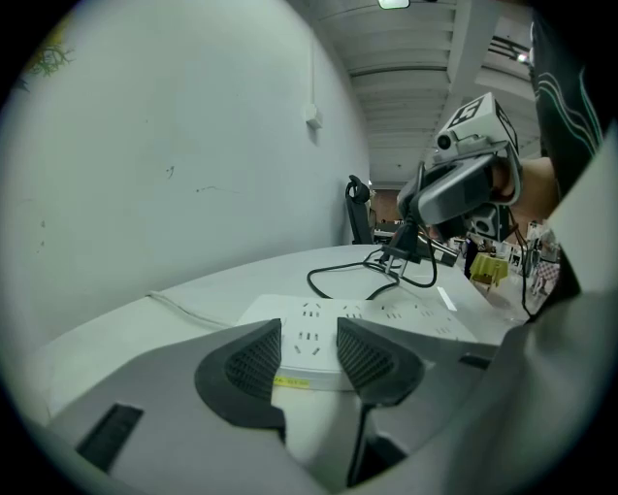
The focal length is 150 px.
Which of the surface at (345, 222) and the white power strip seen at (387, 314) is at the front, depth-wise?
the white power strip seen at (387, 314)
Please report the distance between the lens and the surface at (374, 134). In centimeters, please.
240.9 centimeters
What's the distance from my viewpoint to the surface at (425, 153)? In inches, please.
97.2 inches
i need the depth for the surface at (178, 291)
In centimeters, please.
19.6 centimeters
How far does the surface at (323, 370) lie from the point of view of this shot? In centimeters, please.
8.3 centimeters
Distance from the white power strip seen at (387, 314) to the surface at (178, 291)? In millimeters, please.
307 millimeters
